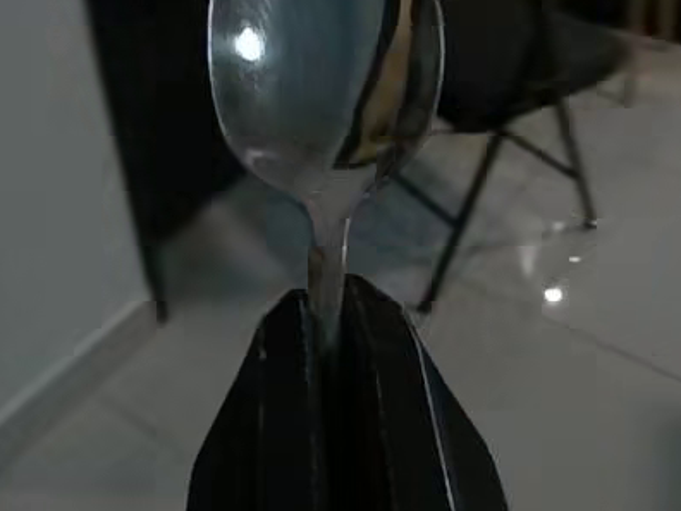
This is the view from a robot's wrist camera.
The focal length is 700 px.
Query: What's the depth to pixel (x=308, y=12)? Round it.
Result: I'd estimate 11 cm.
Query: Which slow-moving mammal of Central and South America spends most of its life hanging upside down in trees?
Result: The sloth spends most of its life hanging upside down in trees.
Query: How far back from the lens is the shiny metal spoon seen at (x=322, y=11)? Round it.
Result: I'd estimate 11 cm.
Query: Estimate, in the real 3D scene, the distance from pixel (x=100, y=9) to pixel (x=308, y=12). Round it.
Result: I get 79 cm.
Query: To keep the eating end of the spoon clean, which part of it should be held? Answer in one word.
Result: Handle
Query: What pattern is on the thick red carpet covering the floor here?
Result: No carpet; it's shiny, pale flooring.
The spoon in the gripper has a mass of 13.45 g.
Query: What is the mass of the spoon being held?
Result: The spoon has a mass of 13.45 g.
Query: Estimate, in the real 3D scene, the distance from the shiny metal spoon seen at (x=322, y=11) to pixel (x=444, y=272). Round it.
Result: Around 107 cm, point to point.
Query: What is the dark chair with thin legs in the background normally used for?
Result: Sitting on
